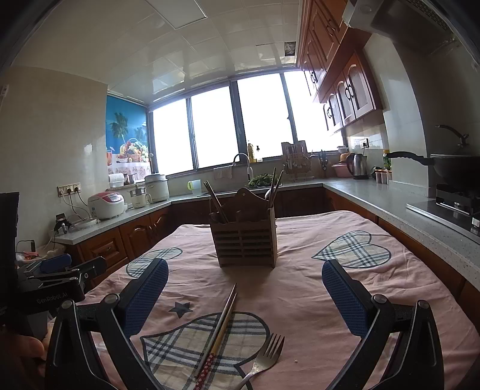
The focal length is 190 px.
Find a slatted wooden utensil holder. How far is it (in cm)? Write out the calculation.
Position in the image: (245, 243)
Edge pixels: (214, 241), (276, 234)
Apparent size = sqrt((276 - 214)^2 + (241 - 234)^2) = 62 px
Physical size ≈ 14.9 cm
Distance from the camera = focal length * physical size / apparent size = 190 * 14.9 / 62 = 45.7 cm
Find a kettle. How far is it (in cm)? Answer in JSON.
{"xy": [355, 161], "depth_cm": 135.8}
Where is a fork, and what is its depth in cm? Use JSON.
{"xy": [269, 354], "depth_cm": 17.8}
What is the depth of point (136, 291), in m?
0.068
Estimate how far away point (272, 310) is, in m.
0.263
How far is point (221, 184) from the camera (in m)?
2.155
